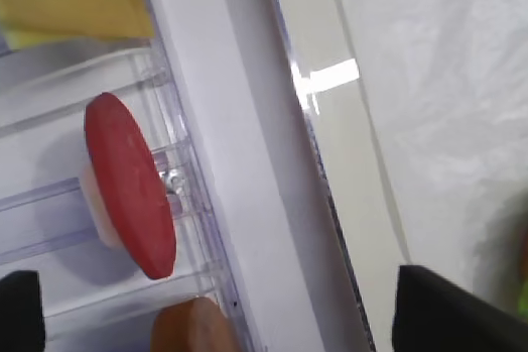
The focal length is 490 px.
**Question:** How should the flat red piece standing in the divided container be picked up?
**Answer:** Grip its flat faces gently.

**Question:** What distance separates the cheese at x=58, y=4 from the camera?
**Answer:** 197 mm

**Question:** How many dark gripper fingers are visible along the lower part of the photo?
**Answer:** Two dark gripper fingers are visible.

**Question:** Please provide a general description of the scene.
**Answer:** The photo looks down on a pale container with clear dividers that hold several colourful items. Beside it is a whitish, slightly wrinkled surface. Dark gripper fingers are visible at the lower edges of the view.

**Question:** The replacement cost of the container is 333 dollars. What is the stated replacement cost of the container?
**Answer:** The stated replacement cost is 333 dollars.

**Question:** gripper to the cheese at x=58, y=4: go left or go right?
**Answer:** Left

